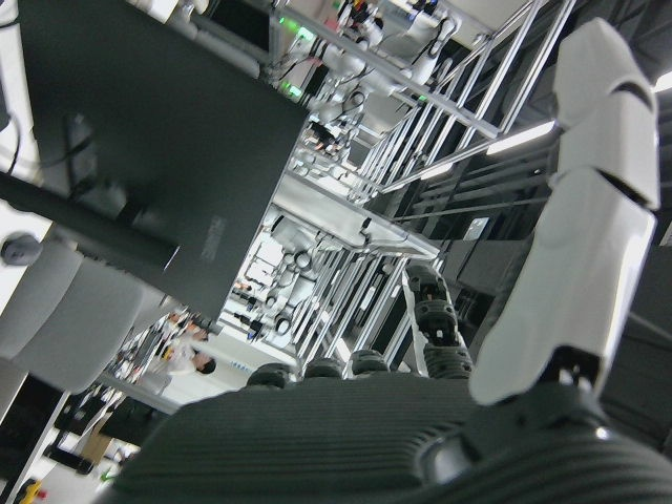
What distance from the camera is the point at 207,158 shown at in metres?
0.55

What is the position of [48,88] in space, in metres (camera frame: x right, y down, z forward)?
(-0.335, -0.194, 0.562)

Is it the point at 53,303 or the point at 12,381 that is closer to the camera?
the point at 12,381

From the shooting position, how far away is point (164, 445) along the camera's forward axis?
0.08m

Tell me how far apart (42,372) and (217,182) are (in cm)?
145.0

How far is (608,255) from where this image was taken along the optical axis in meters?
0.07

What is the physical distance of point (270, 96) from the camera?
471 millimetres

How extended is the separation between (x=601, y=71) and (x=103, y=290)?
6.256ft

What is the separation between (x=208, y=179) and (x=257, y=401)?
518mm

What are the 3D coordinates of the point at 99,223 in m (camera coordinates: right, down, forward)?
(-0.292, -0.040, 0.597)

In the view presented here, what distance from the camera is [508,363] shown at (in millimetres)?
78

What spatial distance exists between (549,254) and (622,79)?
35 millimetres

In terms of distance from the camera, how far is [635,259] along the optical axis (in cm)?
7.5

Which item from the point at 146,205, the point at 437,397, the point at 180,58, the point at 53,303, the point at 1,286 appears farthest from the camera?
the point at 53,303

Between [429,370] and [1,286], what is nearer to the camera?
[429,370]

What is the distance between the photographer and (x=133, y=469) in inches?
3.13

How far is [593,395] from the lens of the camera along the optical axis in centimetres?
7.0

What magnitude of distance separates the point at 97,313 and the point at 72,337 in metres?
0.11

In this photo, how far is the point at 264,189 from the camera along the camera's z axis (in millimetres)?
567

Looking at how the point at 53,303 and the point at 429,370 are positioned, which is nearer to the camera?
the point at 429,370

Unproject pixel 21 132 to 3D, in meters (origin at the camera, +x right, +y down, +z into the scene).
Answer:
(-0.469, -0.182, 0.720)

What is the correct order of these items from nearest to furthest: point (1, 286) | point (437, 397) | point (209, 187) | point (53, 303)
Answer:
point (437, 397) → point (209, 187) → point (1, 286) → point (53, 303)

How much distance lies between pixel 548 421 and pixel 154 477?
0.199 ft
